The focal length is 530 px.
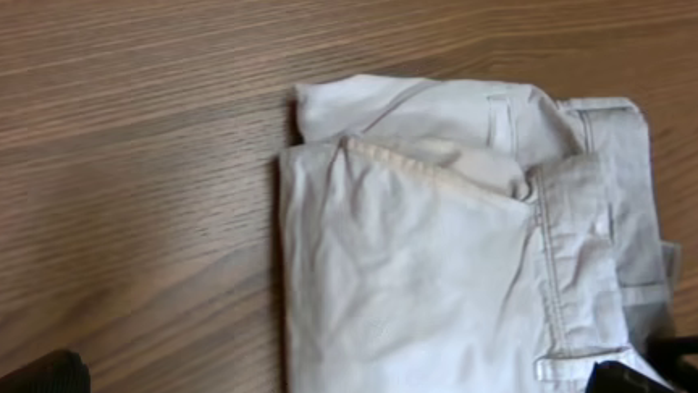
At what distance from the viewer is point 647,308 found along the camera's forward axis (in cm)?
34.0

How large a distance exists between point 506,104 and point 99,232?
0.878ft

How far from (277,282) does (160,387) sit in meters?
0.09

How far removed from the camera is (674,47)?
1.474ft

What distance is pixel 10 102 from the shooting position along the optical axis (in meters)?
0.30

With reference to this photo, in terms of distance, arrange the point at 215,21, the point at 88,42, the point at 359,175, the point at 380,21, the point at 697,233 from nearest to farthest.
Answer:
the point at 359,175 → the point at 88,42 → the point at 215,21 → the point at 380,21 → the point at 697,233

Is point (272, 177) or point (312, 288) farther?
point (272, 177)

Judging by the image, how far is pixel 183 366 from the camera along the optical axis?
12.46 inches

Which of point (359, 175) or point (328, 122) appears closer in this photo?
point (359, 175)

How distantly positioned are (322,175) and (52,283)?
6.65 inches

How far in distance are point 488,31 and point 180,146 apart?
240mm

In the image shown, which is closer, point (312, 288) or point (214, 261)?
point (312, 288)

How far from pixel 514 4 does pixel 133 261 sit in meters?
0.33

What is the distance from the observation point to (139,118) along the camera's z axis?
0.32m

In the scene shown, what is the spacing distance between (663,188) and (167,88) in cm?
39.4

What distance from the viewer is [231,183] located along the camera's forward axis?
1.091ft

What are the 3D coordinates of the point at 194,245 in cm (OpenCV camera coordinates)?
(-9.6, 3.0, 32.3)

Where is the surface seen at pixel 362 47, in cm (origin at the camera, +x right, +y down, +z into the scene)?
(0.9, -10.3, 36.5)

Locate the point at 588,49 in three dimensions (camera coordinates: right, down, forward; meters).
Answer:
(0.192, -0.118, 0.422)

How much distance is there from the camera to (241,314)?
0.33 meters

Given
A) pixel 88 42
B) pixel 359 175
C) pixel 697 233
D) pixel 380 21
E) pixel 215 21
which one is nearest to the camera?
pixel 359 175

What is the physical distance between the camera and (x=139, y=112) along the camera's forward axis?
12.55 inches

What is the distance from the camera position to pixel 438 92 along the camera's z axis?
13.70 inches
